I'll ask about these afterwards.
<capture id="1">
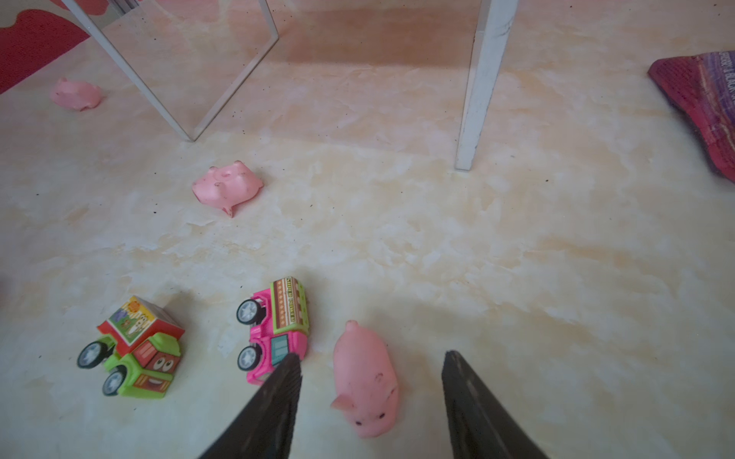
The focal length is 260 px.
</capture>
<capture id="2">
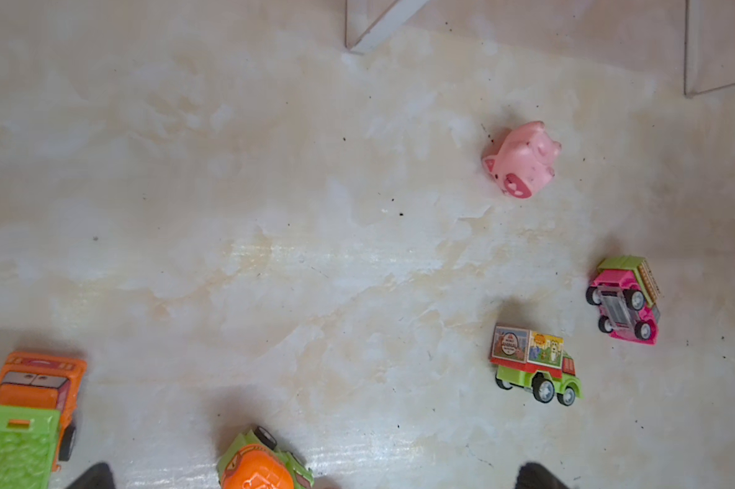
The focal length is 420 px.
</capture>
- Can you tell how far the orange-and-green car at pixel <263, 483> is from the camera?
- about 18.0 cm
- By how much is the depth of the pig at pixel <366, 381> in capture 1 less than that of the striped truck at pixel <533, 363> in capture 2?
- 11.1 cm
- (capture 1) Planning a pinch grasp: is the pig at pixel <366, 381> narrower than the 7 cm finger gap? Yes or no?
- yes
